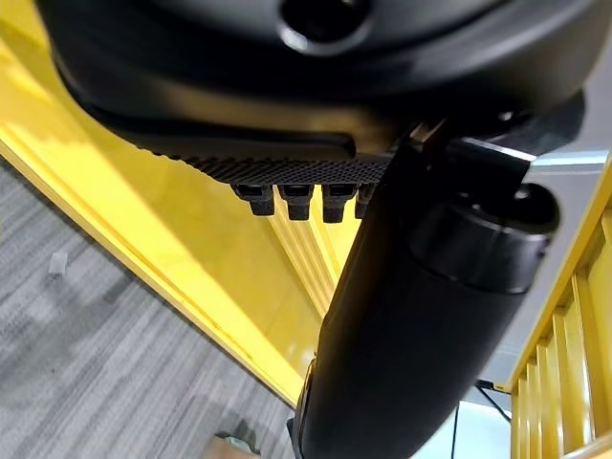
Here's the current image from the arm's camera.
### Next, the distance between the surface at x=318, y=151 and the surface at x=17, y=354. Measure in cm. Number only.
80.3

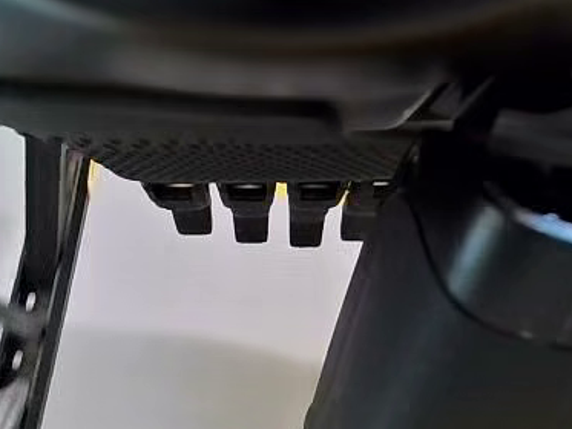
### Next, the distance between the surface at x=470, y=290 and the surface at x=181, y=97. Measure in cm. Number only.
4.5

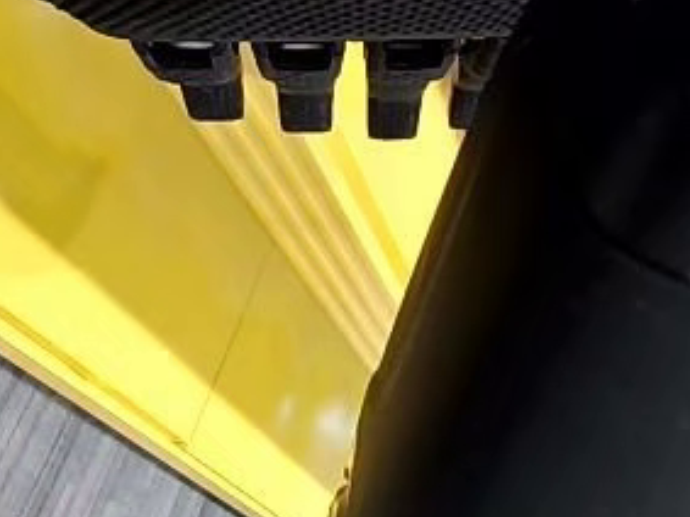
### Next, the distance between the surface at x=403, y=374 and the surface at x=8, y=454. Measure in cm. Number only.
89.0

